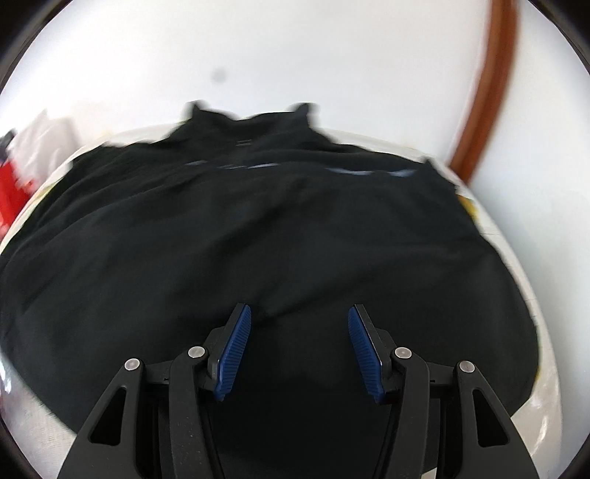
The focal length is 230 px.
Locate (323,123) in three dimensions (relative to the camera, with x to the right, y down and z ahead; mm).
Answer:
(47, -254, 401)

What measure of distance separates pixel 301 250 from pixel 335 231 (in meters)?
0.037

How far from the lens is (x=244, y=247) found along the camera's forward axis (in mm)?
170

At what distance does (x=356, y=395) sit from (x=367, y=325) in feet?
0.172

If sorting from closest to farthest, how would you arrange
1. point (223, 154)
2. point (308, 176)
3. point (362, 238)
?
point (362, 238) < point (308, 176) < point (223, 154)

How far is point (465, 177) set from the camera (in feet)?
1.410

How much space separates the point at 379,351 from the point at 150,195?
0.786 feet

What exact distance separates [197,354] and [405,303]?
149mm

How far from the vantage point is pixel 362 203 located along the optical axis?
0.216m

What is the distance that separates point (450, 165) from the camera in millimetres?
450

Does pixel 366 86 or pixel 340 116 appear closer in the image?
pixel 366 86

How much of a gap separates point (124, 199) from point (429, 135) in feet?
1.843

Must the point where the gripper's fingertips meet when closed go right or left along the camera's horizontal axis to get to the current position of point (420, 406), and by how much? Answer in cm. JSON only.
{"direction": "right", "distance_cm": 3.5}

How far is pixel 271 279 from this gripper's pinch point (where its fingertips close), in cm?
3.8

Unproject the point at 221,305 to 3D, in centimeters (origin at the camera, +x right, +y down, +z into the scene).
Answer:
(-5.1, 3.5, 14.0)

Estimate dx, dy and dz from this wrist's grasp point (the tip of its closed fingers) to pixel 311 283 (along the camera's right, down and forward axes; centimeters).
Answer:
(0.7, -1.5, 2.5)

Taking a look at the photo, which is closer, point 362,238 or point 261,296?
point 261,296

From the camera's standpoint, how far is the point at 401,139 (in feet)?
1.374

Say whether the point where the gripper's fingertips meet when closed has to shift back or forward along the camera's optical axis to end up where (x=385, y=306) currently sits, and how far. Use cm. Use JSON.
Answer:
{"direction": "forward", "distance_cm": 2.7}

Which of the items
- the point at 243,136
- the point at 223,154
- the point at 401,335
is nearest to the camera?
the point at 401,335

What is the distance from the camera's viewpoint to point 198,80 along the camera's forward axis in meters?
0.311

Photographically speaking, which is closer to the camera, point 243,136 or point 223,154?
point 223,154

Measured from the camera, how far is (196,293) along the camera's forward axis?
14.2 cm

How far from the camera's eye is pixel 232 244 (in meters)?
0.169

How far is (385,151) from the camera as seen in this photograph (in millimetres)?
383

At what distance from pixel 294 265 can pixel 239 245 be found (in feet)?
0.148

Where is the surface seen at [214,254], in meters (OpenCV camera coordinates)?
(-0.064, 0.002, 0.161)
